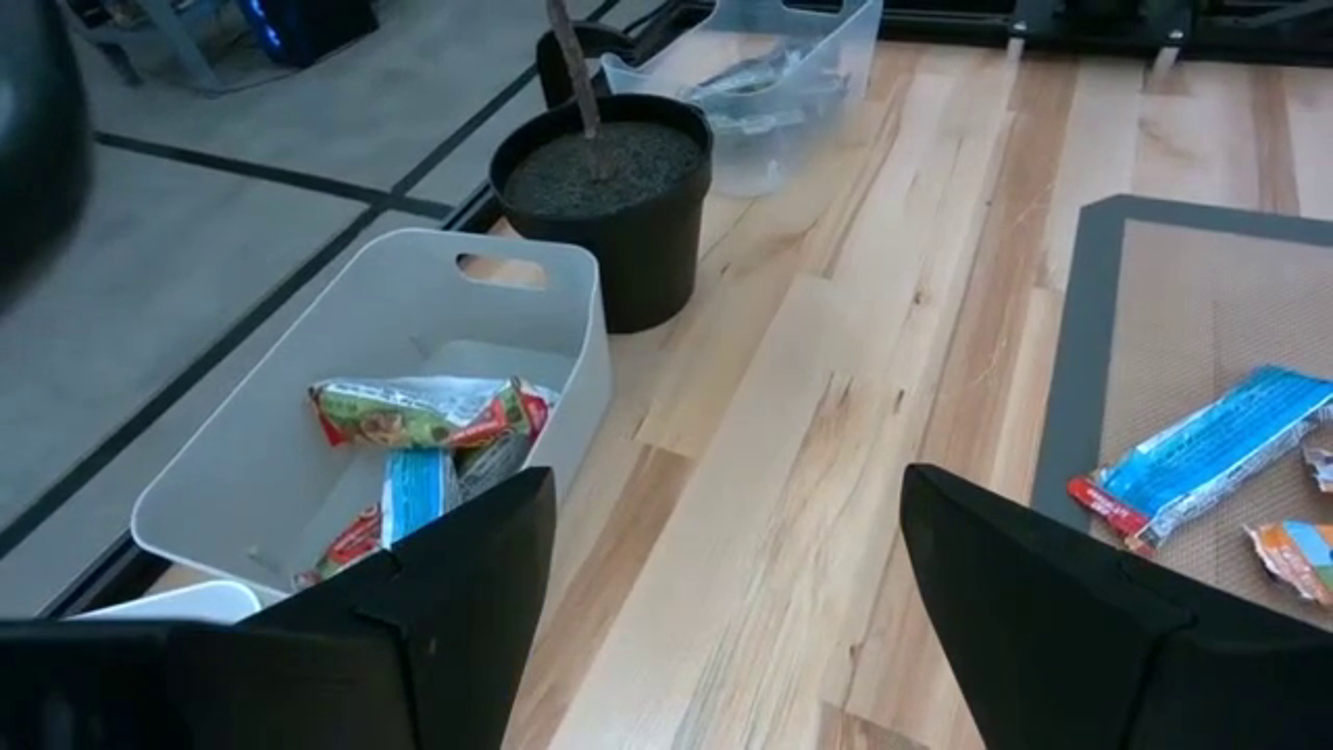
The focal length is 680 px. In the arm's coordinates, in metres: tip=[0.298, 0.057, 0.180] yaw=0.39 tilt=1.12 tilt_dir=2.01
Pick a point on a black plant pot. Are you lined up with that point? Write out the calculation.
Black plant pot: pixel (640, 240)
Going straight down, the gripper lands: below the image
Error right in the image ≈ -0.038 m
Error up in the image ≈ 0.234 m
Image right, in the arm's axes = (cos(yaw), sin(yaw)) = (cos(0.39), sin(0.39)) = (0.925, 0.380)
Image up, in the arm's axes = (-sin(yaw), cos(yaw)) = (-0.380, 0.925)
Move = error right × image right + error up × image up = -0.038 × (0.925, 0.380) + 0.234 × (-0.380, 0.925) = (-0.124, 0.202) m
Target = tip + move = (0.298, 0.057) + (-0.124, 0.202) = (0.174, 0.259) m
Length of the move = √((-0.124)² + 0.202²) = 0.237 m
Lined up (within 0.02 m)? 0.237 ≥ 0.02, so no
